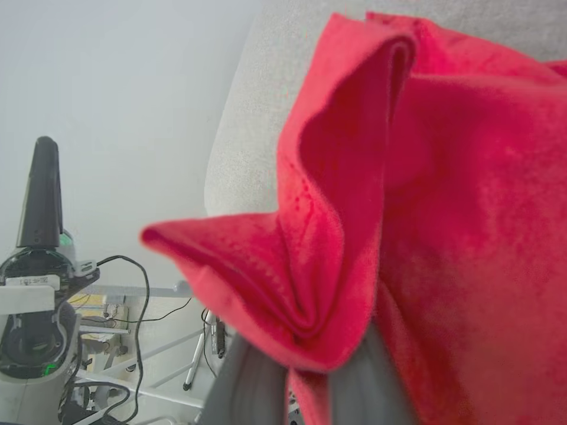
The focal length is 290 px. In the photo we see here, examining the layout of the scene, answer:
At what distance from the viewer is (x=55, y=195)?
0.239 m

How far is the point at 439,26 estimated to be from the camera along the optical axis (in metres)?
0.147

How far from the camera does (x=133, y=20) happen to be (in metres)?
0.502

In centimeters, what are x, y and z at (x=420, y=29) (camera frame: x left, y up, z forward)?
(-7.4, 9.9, 14.7)

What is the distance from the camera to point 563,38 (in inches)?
4.03

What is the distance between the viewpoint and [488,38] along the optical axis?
12.6 cm

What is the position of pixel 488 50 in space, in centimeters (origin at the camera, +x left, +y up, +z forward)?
(-9.5, 7.5, 12.3)

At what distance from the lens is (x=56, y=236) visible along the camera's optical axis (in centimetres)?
23.7

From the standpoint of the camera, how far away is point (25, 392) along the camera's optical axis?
0.763 ft

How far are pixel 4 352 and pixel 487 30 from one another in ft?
1.251

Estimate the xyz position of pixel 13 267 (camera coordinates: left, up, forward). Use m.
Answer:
(0.194, -0.039, 0.214)

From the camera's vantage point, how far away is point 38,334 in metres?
0.230

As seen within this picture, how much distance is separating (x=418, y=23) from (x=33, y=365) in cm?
36.1

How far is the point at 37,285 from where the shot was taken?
21.4cm

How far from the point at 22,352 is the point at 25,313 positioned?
3.3 cm
